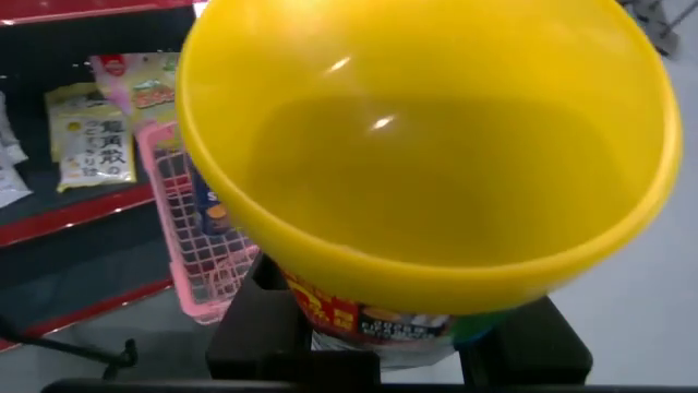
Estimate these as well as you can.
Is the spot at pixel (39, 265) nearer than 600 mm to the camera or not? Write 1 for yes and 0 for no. 0
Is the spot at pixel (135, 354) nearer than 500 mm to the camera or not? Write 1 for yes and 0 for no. 0
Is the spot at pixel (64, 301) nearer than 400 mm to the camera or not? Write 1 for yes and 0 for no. 0
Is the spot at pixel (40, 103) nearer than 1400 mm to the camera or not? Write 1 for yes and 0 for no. 1
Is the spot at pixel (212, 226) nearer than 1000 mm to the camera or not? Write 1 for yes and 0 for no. 1
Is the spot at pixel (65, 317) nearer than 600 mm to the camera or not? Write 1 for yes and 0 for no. 0
